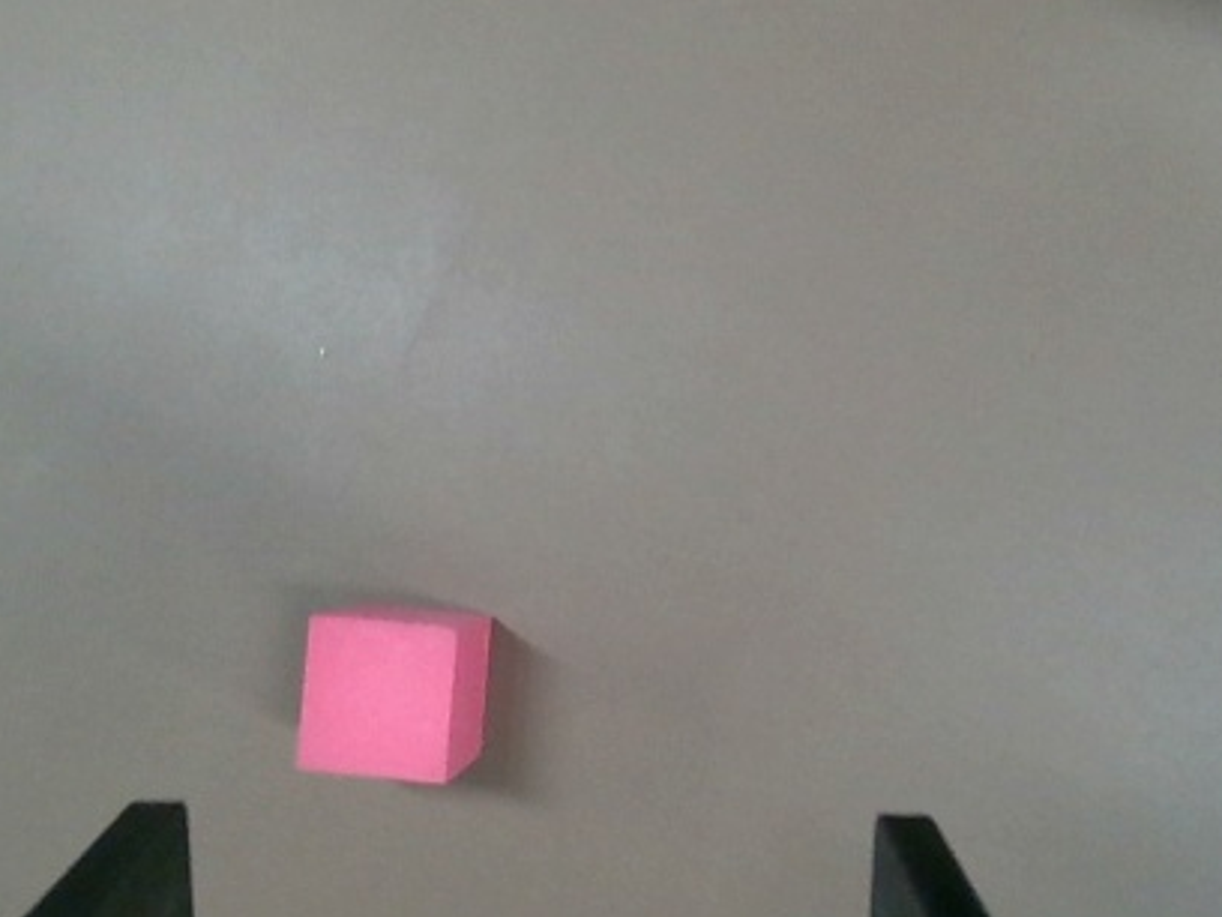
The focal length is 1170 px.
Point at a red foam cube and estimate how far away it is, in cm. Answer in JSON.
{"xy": [393, 678], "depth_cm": 44.1}
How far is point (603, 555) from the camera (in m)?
0.494
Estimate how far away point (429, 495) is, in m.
0.506
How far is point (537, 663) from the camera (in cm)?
49.4
